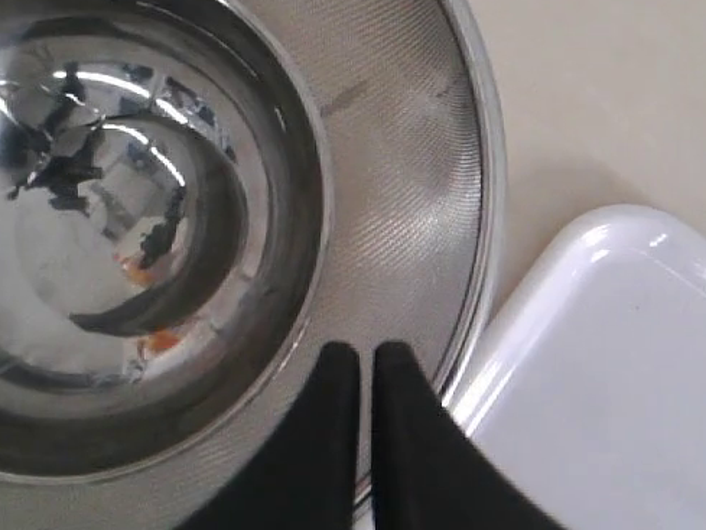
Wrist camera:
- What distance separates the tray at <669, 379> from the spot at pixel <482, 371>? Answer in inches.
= 2.5
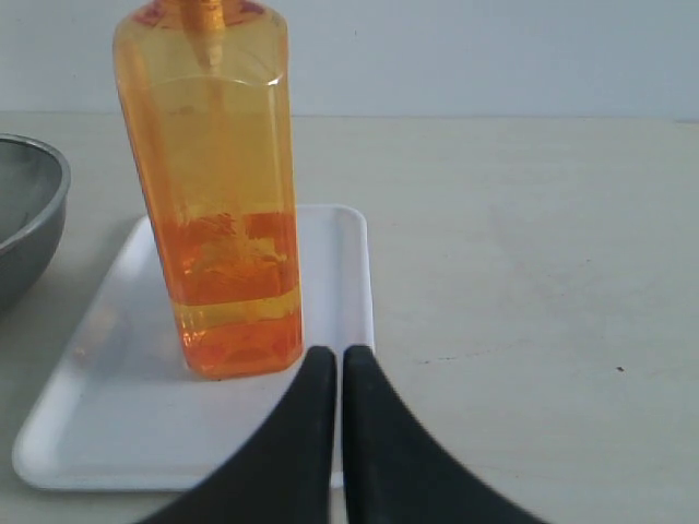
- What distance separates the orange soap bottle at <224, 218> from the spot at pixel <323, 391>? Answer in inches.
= 7.4
